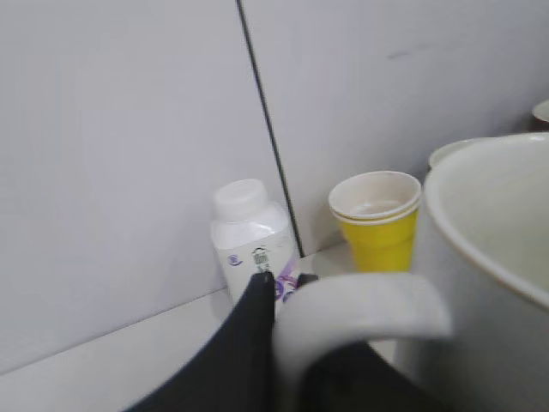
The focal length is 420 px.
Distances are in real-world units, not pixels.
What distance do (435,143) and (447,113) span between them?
0.031 metres

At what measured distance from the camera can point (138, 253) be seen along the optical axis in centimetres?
37.5

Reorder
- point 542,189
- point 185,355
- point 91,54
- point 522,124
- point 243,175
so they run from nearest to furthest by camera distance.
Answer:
point 542,189 < point 91,54 < point 185,355 < point 243,175 < point 522,124

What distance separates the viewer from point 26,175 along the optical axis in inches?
12.85

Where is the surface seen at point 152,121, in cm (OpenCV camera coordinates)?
(-9.8, -5.6, 33.9)

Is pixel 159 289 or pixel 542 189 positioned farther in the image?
pixel 159 289

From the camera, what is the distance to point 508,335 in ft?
0.215

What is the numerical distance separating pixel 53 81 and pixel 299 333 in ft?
0.997

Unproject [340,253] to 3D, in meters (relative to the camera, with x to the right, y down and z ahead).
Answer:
(0.066, 0.062, 0.421)

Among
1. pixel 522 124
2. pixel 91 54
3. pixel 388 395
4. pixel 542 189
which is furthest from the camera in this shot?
pixel 522 124

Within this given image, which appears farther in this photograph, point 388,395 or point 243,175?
point 243,175

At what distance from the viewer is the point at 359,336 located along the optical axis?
7.3cm

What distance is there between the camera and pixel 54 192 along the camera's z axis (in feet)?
1.105

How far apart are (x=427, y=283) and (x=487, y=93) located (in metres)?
0.411

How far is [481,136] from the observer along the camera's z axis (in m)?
0.445

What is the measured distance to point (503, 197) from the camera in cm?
11.2

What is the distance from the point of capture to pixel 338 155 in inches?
15.83

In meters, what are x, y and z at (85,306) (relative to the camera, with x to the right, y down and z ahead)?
(-0.168, 0.102, 0.378)

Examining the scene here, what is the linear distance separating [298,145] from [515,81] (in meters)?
0.237

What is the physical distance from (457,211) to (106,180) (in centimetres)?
30.2

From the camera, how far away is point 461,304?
0.072m

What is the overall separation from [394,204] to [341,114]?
98mm

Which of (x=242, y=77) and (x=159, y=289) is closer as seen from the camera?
(x=242, y=77)
